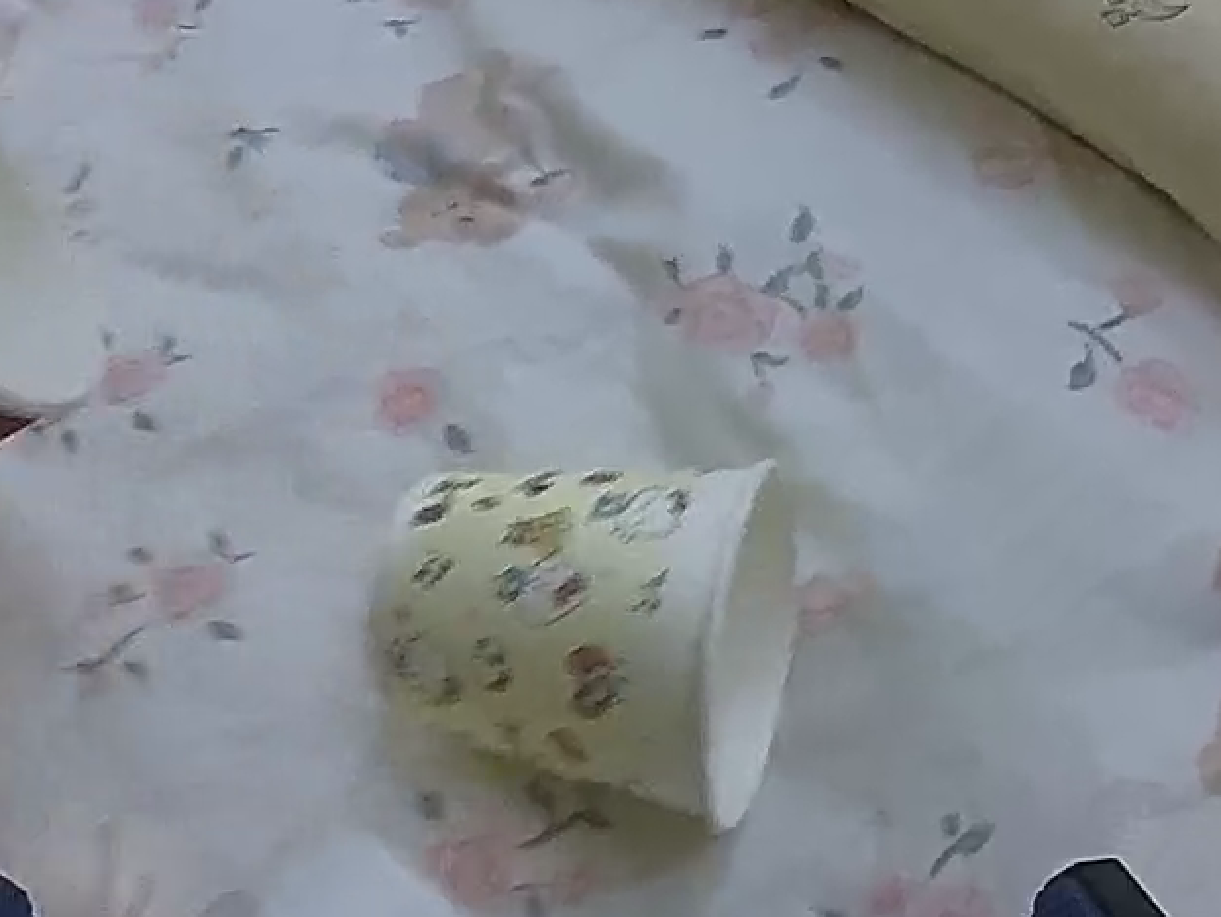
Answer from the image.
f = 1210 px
Query: Give me a length estimate for the cartoon-print cup at (605, 629). Roughly is fine.
Result: about 8 centimeters
Query: Let me know whether the cartoon-print cup at (605, 629) exceeds 10 centimeters in width.
Result: no
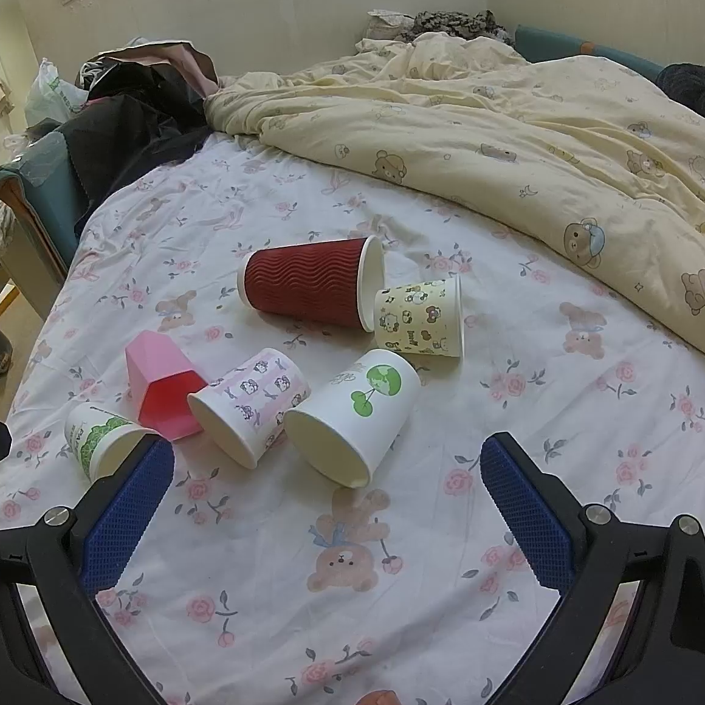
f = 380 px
Query: Give me a length estimate for the white paper cup at (346, 426). Roughly is fine.
Result: about 9 centimeters
Query: Let me know whether the white paper cup at (346, 426) exceeds 3 centimeters in width.
Result: yes
